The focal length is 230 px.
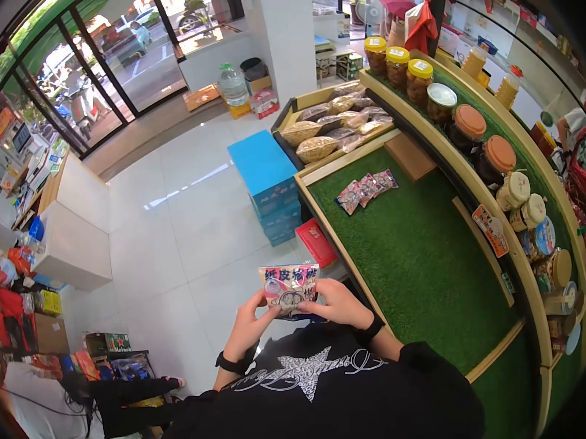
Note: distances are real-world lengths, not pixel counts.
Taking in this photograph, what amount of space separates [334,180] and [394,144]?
35.3 centimetres

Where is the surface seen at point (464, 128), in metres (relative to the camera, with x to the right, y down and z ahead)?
(0.440, -0.224, 0.410)

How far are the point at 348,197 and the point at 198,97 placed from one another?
268.0 cm

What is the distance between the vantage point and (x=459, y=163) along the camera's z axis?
1.537ft

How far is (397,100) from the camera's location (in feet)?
1.855

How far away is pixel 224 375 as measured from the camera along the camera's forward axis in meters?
0.319

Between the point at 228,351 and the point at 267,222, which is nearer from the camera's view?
the point at 228,351

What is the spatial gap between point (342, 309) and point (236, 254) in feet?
4.099

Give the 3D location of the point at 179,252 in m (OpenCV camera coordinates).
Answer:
(-0.844, 0.249, 1.515)

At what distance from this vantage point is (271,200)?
1053mm

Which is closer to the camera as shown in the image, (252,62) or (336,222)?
(336,222)

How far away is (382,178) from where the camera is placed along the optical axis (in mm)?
884

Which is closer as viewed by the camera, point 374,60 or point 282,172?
point 374,60

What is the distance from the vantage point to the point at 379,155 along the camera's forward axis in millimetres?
964

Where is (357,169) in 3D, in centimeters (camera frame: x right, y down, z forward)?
(29.0, -22.2, 96.0)

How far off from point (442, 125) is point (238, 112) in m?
1.974

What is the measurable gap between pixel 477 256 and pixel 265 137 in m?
1.212

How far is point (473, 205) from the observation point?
0.471m

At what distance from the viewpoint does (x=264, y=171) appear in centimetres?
99.6

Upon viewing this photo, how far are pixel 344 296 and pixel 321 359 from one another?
0.117 m

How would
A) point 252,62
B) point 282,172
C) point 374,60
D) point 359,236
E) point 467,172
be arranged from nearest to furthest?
point 467,172 < point 374,60 < point 359,236 < point 282,172 < point 252,62

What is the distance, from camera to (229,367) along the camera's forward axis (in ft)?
1.053

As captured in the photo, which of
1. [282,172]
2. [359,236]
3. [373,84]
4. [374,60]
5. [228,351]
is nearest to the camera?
[228,351]
